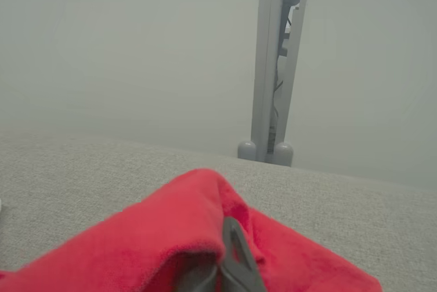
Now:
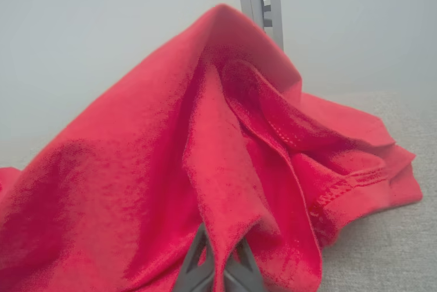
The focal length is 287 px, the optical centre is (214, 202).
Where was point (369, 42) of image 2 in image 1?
[380, 110]
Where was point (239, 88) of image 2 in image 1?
[186, 259]
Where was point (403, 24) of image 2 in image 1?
[419, 101]
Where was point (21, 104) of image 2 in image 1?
out of view
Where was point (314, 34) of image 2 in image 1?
[325, 86]
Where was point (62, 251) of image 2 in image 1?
out of view
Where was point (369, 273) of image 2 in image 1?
out of view
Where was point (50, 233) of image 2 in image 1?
out of view
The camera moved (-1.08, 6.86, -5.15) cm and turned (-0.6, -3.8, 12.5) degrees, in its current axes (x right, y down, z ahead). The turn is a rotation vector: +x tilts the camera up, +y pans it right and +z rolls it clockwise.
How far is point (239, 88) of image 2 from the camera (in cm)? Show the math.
In image 1: (186, 259)
Lens distortion: small
Without the rotation = (186, 259) rotated by (0.6, 3.8, -12.5) degrees = (218, 258)
Shift in y = 258 - 88 = 170 px
Pixels from centre = 258 - 202 = 56 px
Depth = (focal length * move down - pixels from centre * move ahead) / shift = (287 * 6.86 - 56 * (-5.15)) / 170 = (1968.82 - (-288.4)) / 170 = 2257.22 / 170 = 13.3 cm
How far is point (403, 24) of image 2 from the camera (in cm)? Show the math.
In image 1: (419, 101)
Lens distortion: too large to triangulate
Estimated depth: about 48.3 cm
